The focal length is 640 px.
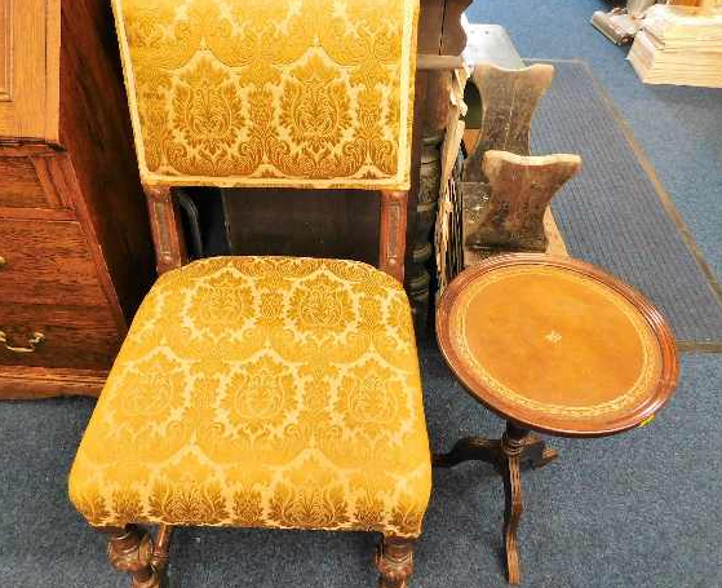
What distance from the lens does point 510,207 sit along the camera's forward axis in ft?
5.83

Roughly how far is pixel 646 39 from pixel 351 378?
10.4 ft

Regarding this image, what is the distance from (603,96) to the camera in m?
3.41

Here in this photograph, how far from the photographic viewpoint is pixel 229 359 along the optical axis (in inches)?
49.9

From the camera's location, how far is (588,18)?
416cm

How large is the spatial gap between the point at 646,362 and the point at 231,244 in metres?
1.17

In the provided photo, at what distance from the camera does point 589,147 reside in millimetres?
3042

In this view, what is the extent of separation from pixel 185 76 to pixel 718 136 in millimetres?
2805

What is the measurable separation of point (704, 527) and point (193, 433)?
137 cm

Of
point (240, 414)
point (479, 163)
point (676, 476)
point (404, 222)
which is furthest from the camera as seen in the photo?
point (479, 163)

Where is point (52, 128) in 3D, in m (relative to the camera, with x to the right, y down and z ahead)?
(-0.62, -0.33, 1.25)

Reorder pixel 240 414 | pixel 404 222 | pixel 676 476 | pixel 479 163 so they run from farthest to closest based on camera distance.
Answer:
1. pixel 479 163
2. pixel 676 476
3. pixel 404 222
4. pixel 240 414

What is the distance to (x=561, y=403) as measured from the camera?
1190 mm

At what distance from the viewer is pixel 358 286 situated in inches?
55.8

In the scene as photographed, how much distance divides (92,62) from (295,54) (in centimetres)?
50

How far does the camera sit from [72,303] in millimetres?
1610

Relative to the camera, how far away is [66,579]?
1541 millimetres

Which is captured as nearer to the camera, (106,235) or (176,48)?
(176,48)

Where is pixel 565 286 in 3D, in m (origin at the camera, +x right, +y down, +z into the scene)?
(0.45, -0.02, 1.41)

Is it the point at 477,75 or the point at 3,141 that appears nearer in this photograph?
the point at 3,141

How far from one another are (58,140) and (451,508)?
130cm

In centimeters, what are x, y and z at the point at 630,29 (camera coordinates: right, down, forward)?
(161, -158, 384)

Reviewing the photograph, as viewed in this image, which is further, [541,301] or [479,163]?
[479,163]
